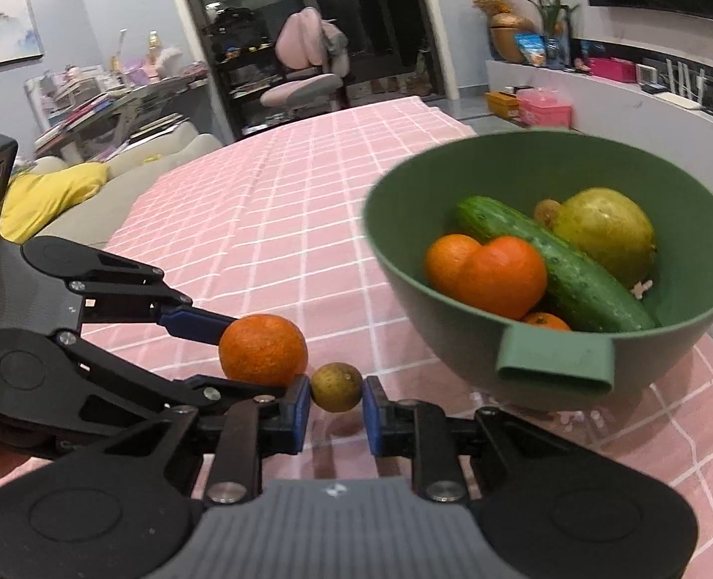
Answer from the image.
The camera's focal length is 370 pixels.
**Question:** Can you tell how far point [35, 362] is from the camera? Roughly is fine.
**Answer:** About 9 centimeters

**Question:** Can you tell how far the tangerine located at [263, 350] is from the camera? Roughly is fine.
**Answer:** About 17 centimeters

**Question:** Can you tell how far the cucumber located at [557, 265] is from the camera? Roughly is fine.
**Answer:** About 16 centimeters

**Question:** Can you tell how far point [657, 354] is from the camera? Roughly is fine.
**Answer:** About 9 centimeters

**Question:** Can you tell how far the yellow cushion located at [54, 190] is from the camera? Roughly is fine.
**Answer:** About 92 centimeters

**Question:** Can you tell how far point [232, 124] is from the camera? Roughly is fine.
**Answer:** About 249 centimeters

